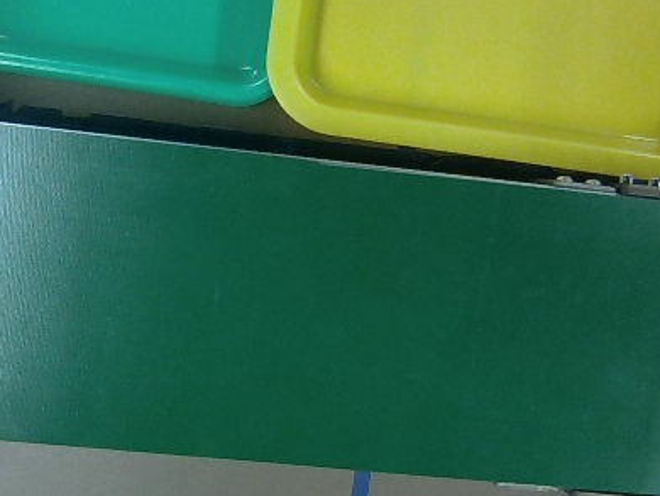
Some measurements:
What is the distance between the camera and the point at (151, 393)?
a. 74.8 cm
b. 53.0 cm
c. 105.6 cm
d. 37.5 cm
d. 37.5 cm
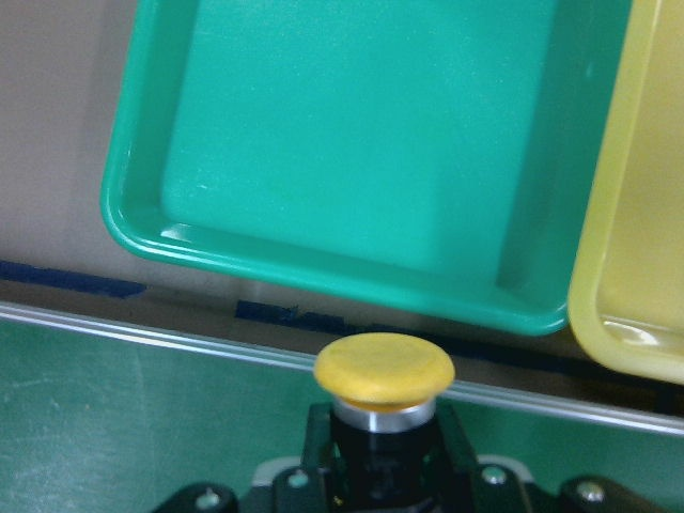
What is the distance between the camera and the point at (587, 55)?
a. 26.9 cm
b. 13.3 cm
a. 26.9 cm
